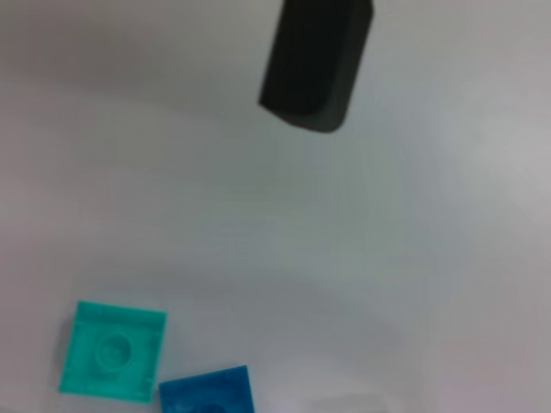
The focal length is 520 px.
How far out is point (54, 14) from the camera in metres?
0.231

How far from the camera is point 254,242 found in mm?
213

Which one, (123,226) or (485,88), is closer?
(123,226)

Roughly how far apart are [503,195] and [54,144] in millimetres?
193

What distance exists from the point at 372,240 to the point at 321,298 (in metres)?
0.034

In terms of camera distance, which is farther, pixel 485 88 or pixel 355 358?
pixel 485 88

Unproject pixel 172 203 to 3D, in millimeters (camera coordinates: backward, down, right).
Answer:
(-213, -3, -40)

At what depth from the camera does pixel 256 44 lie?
0.240 meters

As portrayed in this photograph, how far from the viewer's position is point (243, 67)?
0.236 metres

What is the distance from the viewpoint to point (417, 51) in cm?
25.1

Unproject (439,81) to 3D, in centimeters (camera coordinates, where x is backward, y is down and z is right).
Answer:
(-24.8, -6.0, 8.0)

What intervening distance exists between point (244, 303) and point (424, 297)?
7.4 centimetres

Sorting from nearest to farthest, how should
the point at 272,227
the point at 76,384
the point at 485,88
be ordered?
the point at 76,384, the point at 272,227, the point at 485,88

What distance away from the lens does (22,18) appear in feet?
0.748

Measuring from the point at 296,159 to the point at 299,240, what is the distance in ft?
0.118

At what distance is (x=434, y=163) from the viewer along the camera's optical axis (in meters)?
0.235

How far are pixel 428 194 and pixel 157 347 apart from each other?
13.0cm

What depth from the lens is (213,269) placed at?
0.208 m

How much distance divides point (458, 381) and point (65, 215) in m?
0.167

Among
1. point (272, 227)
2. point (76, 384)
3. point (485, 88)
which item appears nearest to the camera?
point (76, 384)

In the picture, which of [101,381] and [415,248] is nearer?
[101,381]

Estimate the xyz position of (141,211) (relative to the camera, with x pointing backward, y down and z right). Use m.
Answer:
(-0.211, 0.000, -0.051)

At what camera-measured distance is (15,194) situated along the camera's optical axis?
20.6 cm
